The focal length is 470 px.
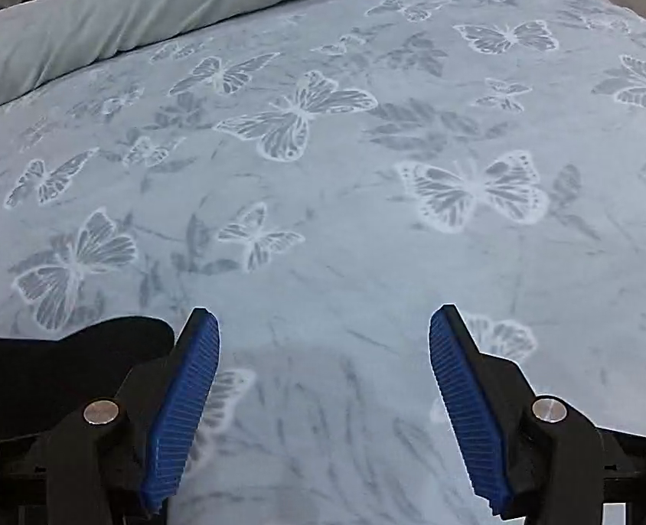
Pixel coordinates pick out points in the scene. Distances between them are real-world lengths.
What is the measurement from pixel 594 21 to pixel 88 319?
68.2cm

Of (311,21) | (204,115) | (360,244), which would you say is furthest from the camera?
(311,21)

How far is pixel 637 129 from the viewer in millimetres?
344

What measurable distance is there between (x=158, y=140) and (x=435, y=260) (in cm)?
35.1

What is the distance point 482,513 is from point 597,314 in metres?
0.134

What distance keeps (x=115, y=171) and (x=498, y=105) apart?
40.2 centimetres

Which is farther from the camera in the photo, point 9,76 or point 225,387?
point 9,76

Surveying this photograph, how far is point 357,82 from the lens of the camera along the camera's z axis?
0.491m

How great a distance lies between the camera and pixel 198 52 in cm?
67.4

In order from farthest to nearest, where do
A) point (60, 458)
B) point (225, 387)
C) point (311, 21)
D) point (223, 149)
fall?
point (311, 21) → point (223, 149) → point (225, 387) → point (60, 458)

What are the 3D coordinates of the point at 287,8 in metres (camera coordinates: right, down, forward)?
(-0.062, -0.434, 0.734)

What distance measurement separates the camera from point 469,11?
1.903ft

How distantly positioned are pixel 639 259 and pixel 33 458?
0.326 metres

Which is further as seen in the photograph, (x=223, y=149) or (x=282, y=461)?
(x=223, y=149)

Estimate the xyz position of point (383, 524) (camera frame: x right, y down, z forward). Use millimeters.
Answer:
(29, 128, 205)

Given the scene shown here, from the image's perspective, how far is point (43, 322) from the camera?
0.341 meters

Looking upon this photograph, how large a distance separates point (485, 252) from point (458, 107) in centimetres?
18.4

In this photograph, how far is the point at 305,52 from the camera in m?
0.580

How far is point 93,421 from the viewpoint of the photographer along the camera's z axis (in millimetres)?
75

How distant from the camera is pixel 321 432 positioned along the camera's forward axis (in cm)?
24.5

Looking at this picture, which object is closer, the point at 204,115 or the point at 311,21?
the point at 204,115

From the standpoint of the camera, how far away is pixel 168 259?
0.361 m

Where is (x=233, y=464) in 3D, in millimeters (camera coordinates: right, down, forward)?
(-48, 111, 241)
